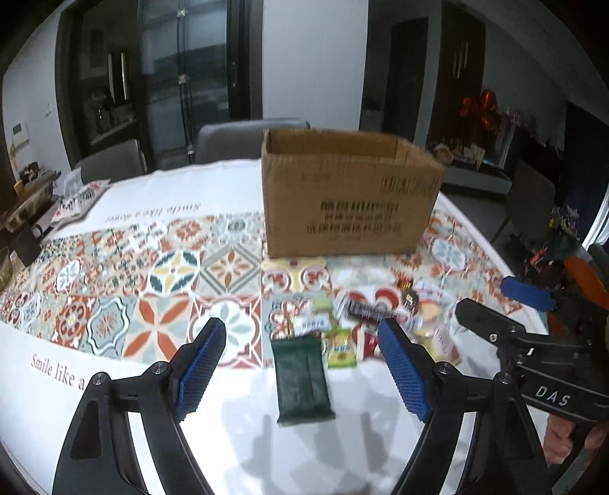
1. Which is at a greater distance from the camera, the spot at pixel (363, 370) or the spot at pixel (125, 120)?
the spot at pixel (125, 120)
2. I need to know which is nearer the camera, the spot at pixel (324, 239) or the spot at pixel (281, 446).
the spot at pixel (281, 446)
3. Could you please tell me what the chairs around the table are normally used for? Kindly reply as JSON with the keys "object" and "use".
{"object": "chair", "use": "sitting on"}
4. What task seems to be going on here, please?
Picking up small items from a table
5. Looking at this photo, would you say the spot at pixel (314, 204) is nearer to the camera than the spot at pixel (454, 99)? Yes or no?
yes
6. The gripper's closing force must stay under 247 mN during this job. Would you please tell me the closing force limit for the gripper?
247 mN
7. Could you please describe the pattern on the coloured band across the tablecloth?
Patchwork of ornate floral and geometric tiles
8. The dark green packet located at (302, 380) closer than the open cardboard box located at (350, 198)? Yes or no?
yes
